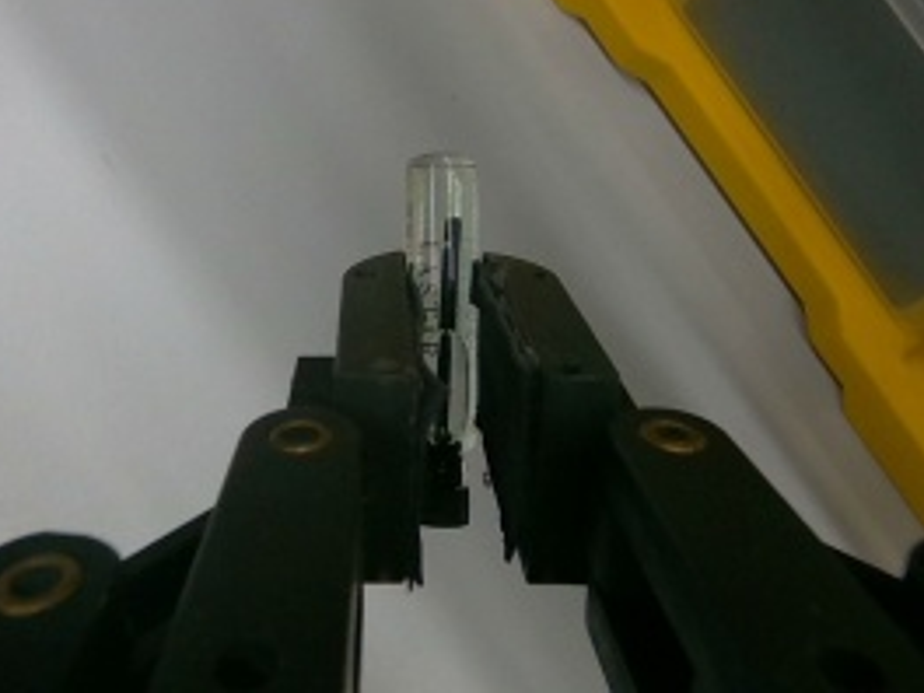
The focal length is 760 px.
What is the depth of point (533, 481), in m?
0.076
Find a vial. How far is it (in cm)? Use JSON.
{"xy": [439, 173], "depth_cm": 8.7}
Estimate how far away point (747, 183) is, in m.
0.202
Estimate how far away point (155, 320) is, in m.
0.207
